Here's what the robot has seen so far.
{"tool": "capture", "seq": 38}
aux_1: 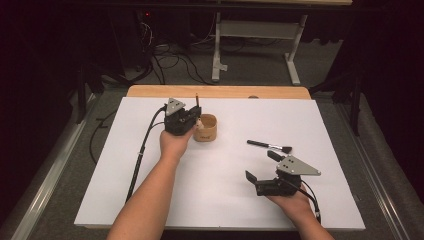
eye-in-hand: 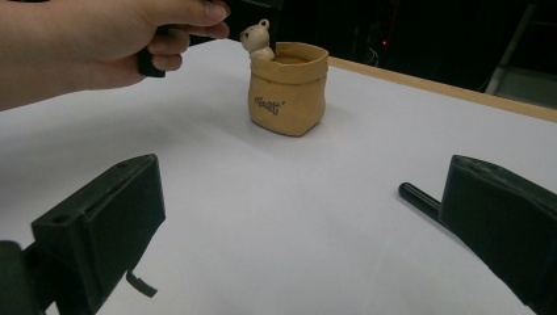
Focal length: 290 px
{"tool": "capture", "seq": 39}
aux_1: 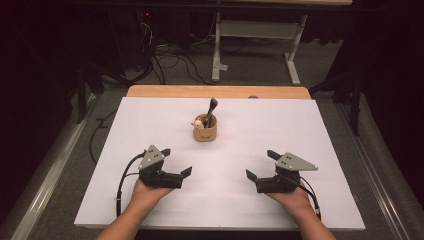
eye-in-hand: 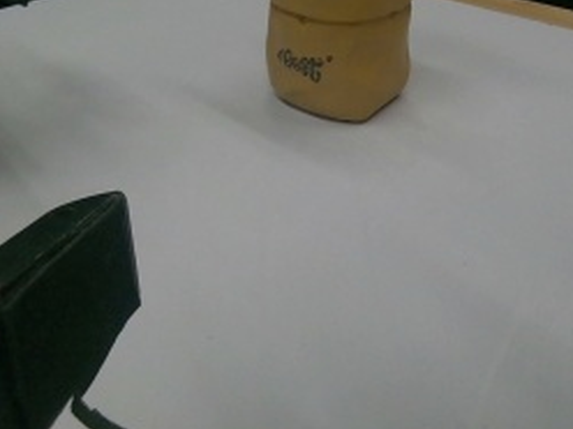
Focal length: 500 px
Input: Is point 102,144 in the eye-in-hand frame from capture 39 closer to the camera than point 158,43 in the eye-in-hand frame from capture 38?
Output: Nope.
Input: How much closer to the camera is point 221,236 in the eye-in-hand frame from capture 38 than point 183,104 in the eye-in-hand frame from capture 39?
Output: 0.116 meters.
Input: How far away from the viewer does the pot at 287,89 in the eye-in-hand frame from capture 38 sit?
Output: 0.269 meters.
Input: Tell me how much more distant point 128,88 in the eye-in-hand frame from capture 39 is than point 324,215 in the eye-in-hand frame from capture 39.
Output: 0.111 meters.
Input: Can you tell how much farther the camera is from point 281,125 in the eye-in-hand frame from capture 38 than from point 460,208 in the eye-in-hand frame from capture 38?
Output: 0.209 meters.
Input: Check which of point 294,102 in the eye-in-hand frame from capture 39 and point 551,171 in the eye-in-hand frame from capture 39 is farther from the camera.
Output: Point 294,102 in the eye-in-hand frame from capture 39.
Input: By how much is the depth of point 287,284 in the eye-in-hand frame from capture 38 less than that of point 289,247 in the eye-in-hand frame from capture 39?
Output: 0.044 meters.
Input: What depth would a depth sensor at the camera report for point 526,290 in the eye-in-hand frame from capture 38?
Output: 0.066 meters.
